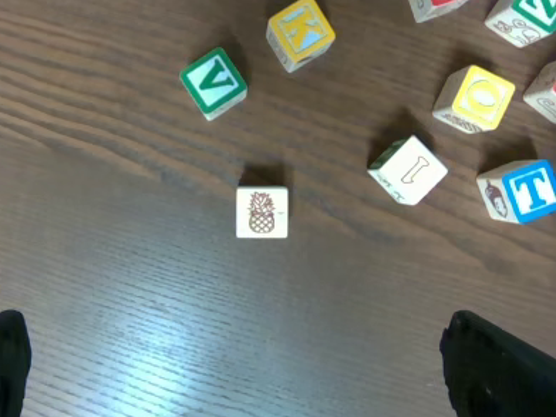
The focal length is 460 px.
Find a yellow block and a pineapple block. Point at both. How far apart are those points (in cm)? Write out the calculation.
Yellow block: at (487, 91), depth ~ 27.0 cm
Pineapple block: at (262, 202), depth ~ 27.2 cm
Difference in the image plane ~ 14.7 cm
Depth difference = 27.2 - 27.0 = 0.2 cm
Distance = sqrt(difference in the image plane**2 + depth difference**2) = sqrt(14.7**2 + 0.2**2) = 14.7 cm
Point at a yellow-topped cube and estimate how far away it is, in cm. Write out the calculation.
Location: (300, 32)
Edge pixels: (274, 49), (325, 18)
Size in the image = sqrt((325 - 274)**2 + (49 - 18)**2) = 60 px
True size ~ 3.4 cm
Distance from the camera = focal length * true size / size in the image = 460 * 3.4 / 60 = 26.1 cm
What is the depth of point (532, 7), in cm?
27.0
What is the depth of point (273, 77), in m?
0.30
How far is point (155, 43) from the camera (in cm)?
30.3
